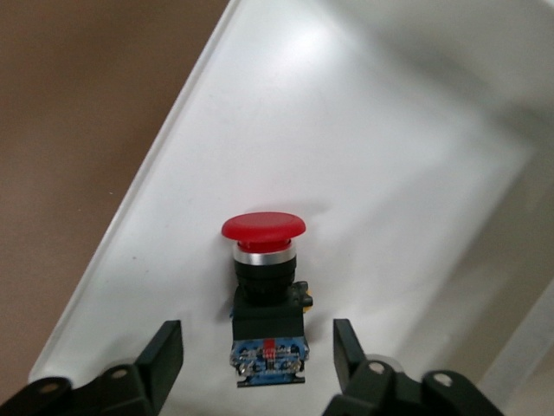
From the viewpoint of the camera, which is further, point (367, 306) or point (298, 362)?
point (367, 306)

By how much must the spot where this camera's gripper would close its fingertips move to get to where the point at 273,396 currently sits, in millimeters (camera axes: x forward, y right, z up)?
(29, 7, -48)

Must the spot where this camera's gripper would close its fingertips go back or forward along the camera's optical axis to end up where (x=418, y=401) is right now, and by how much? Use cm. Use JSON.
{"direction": "back", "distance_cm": 6.4}

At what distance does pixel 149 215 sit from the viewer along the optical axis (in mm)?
169

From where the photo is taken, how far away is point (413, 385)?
0.108 meters

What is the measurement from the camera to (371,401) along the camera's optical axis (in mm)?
90

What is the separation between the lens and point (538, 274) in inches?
7.61

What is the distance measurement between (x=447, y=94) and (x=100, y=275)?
20.2 cm

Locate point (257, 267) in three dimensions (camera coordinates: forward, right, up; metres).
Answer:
(0.150, -0.010, -0.026)

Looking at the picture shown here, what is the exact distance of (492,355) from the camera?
20.1 centimetres

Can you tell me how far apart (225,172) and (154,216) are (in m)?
0.043

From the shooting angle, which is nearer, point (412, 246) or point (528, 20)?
point (528, 20)

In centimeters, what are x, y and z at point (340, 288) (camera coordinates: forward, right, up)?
(18.4, 3.4, -4.3)

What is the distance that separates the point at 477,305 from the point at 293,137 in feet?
0.473

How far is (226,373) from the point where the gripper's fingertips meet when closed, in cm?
4.5

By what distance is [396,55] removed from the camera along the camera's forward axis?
168 mm

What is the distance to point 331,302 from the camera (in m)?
0.185

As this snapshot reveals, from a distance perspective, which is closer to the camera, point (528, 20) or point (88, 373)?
point (528, 20)

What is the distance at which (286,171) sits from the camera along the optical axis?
172mm

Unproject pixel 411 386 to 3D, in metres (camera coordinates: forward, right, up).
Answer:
(0.107, 0.043, -0.057)

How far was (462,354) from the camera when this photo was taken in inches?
7.82

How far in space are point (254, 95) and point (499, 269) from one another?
167 mm

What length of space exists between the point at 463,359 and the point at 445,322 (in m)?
0.028

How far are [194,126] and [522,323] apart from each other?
220 millimetres

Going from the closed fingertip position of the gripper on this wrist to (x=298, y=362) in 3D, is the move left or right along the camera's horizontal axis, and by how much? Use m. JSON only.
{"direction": "right", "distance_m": 0.020}
